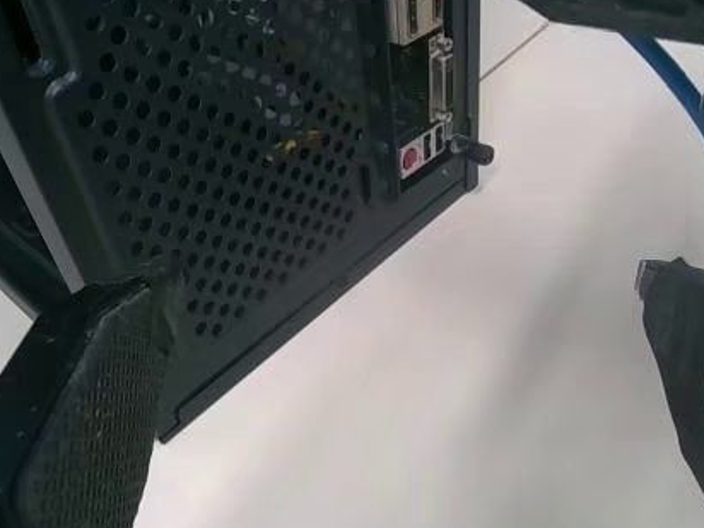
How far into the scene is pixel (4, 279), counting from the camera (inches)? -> ~11.4 inches
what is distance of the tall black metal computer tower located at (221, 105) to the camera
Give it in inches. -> ~7.6 inches
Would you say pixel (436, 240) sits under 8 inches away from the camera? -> no
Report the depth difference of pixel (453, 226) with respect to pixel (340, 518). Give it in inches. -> ~3.7 inches
